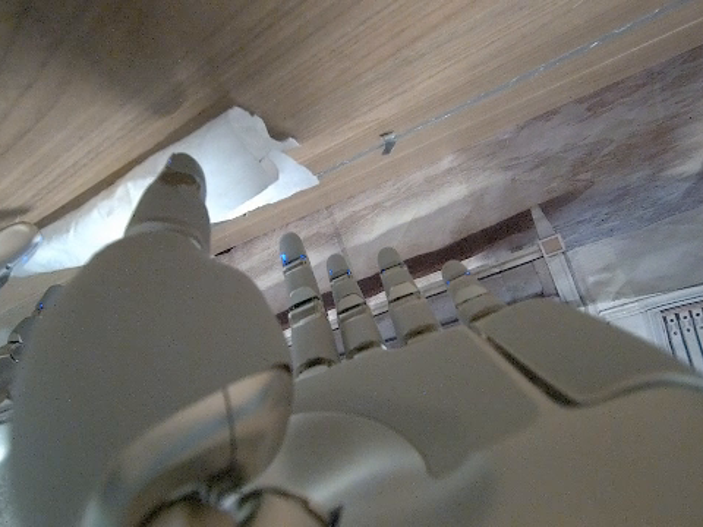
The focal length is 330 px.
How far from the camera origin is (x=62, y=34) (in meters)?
0.080

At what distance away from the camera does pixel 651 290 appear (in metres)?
0.495

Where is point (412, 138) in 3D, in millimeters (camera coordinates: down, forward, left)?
(-123, 363, -63)

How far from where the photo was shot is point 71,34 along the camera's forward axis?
8.1 cm

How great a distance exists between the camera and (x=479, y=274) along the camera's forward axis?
0.554 metres

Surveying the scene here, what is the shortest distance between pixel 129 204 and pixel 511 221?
52.5 centimetres

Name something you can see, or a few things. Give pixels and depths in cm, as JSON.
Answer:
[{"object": "tissue paper", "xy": [223, 169], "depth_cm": 15.4}]

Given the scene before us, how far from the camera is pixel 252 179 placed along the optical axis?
0.162 meters

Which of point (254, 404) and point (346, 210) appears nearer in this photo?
point (254, 404)

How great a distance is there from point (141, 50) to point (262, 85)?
0.056 m

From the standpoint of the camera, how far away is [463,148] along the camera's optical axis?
56.3 cm

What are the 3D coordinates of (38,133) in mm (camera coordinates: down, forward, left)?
(-45, 110, 118)

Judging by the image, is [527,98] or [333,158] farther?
[527,98]

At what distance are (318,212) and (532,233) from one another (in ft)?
1.165

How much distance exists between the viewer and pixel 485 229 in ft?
1.822

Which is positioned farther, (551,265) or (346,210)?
(346,210)

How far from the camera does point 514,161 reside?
1.778 feet

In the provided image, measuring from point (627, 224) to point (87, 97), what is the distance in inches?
23.99
